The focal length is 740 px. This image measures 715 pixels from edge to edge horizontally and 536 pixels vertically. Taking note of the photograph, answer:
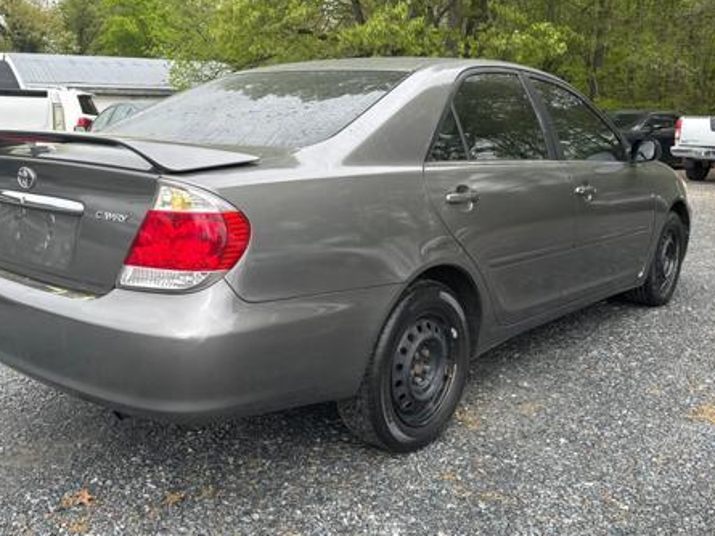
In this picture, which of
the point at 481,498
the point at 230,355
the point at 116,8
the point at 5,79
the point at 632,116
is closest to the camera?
the point at 230,355

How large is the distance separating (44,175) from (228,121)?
86 cm

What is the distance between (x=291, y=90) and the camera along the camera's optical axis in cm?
331

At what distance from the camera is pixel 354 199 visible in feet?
8.56

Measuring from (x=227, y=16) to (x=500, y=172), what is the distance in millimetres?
14652

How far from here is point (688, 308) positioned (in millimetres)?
5313

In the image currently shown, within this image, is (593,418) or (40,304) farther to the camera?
(593,418)

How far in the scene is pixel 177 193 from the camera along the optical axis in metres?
2.25

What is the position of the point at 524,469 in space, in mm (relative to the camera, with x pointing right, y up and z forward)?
(655, -791, 2920)

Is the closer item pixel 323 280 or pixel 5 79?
pixel 323 280

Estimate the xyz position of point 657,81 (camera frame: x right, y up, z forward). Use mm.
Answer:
(10359, 6452, 25825)

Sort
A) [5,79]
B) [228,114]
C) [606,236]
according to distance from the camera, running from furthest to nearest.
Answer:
[5,79], [606,236], [228,114]

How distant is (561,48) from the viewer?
15.9m

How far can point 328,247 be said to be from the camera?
2502 mm

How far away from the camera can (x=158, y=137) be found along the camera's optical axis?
313 cm

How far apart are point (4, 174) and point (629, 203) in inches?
135

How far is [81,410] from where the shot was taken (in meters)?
3.40

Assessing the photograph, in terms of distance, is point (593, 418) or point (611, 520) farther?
point (593, 418)

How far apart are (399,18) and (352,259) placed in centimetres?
1351

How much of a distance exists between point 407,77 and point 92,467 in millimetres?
2029

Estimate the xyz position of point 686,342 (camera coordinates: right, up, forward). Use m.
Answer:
(2.00, -0.45, 4.54)

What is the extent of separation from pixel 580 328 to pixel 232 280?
123 inches

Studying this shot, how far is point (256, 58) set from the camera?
57.5ft
